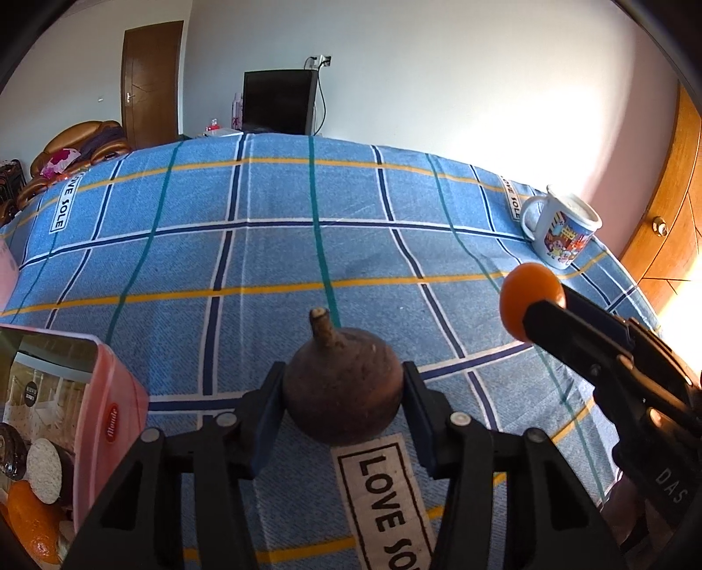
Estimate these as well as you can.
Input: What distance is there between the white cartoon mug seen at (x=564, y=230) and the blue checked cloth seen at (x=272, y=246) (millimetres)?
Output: 351 millimetres
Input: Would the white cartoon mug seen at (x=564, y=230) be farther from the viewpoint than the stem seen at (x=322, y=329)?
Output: yep
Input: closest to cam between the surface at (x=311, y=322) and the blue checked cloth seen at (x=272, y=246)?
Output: the surface at (x=311, y=322)
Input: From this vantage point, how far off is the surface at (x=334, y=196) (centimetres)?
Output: 25.3 centimetres
